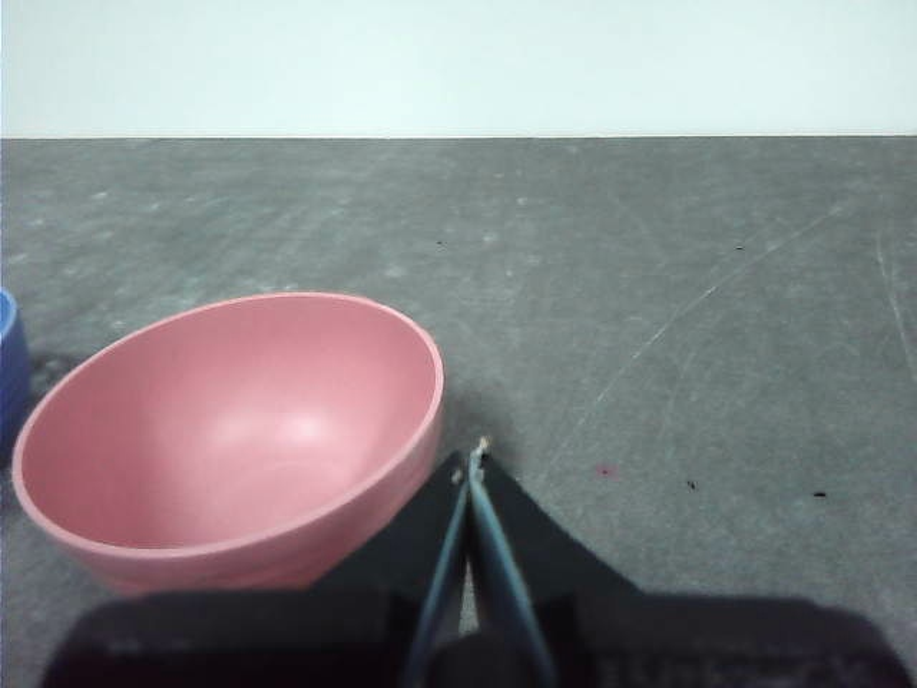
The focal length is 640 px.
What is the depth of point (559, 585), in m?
0.08
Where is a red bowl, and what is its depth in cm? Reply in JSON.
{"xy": [231, 447], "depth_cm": 30.1}
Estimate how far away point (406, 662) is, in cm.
6.9
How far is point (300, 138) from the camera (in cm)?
78.1
